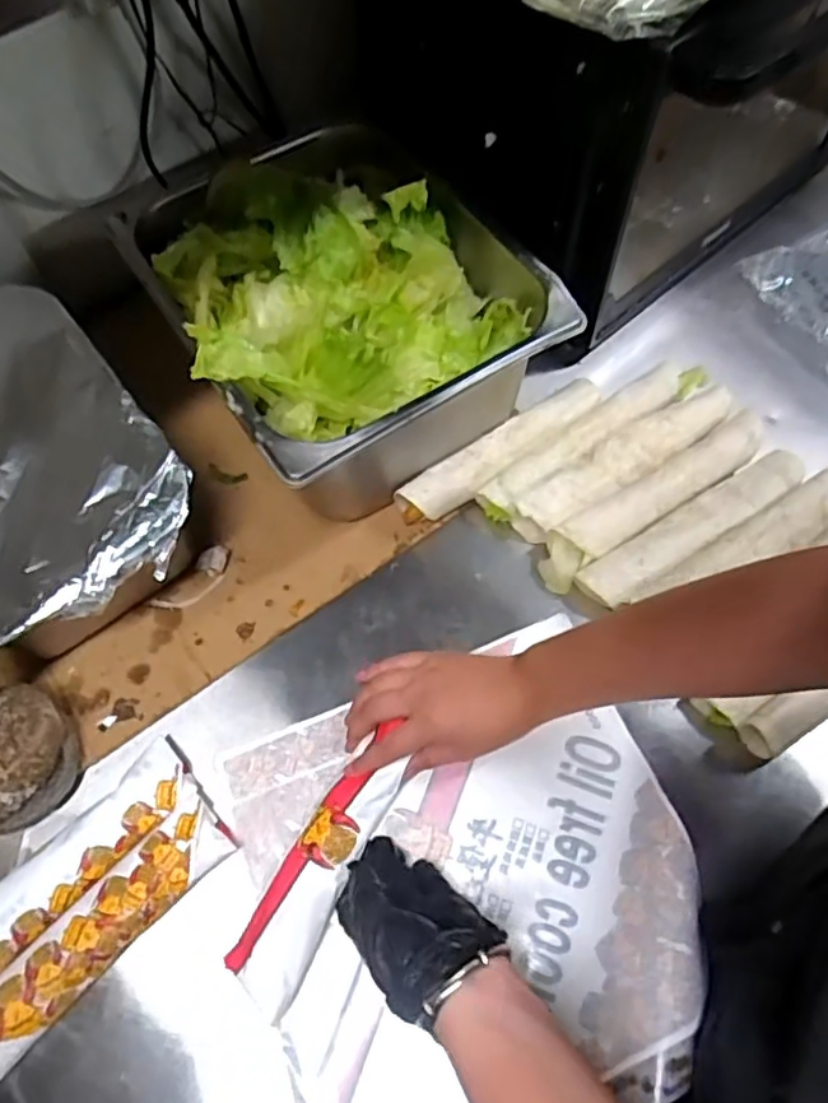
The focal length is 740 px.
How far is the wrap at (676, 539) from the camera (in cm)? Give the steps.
Endpoints: (591, 597), (802, 464)
Physical size ≈ 21.0 cm
Size in the image = √((802 - 591)² + (597 - 464)²) = 249 px
Depth = focal length · physical size / size in the image = 740 · 21.0 / 249 = 62.4 cm
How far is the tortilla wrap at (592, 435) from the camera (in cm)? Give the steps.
Endpoints: (485, 516), (696, 368)
Physical size ≈ 23.2 cm
Size in the image = √((696 - 485)² + (516 - 368)²) = 258 px
Depth = focal length · physical size / size in the image = 740 · 23.2 / 258 = 66.5 cm
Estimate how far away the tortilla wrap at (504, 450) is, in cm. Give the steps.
Endpoints: (405, 512), (599, 393)
Physical size ≈ 20.2 cm
Size in the image = √((599 - 405)² + (512 - 393)²) = 228 px
Depth = focal length · physical size / size in the image = 740 · 20.2 / 228 = 65.6 cm
